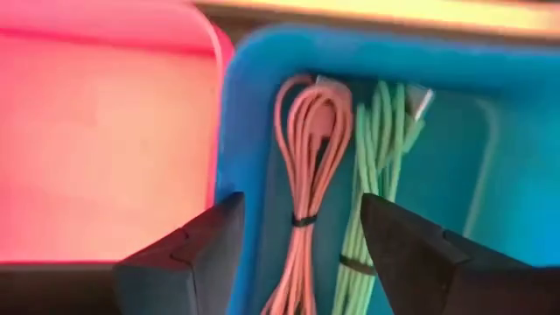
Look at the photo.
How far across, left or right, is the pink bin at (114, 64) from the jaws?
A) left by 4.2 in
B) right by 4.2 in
A
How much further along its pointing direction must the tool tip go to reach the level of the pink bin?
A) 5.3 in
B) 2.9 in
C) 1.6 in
B
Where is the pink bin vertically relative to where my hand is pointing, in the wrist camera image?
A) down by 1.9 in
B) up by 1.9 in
B
